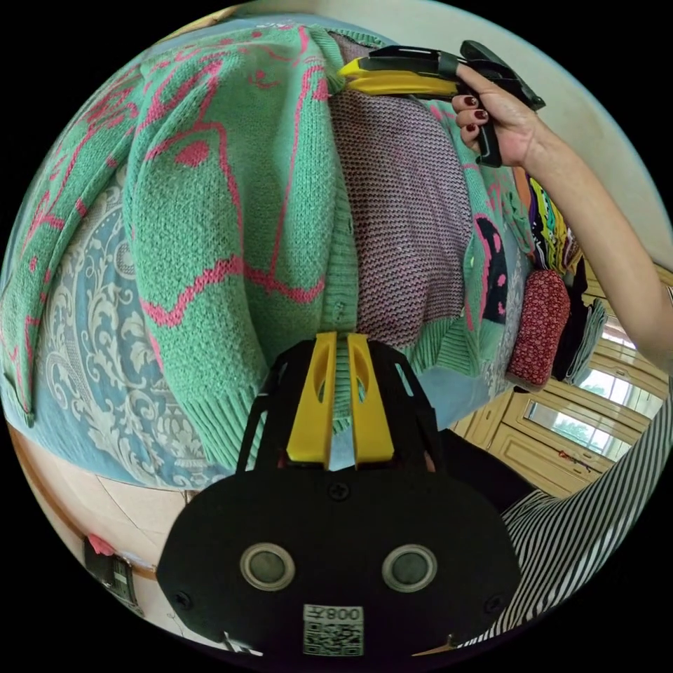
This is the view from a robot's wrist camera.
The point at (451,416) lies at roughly 17 in from the camera.
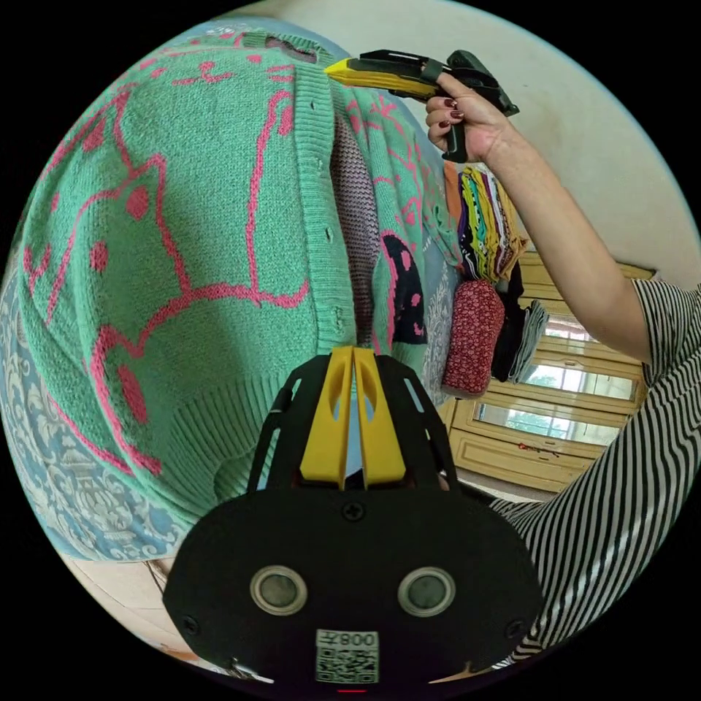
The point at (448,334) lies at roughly 28 in from the camera.
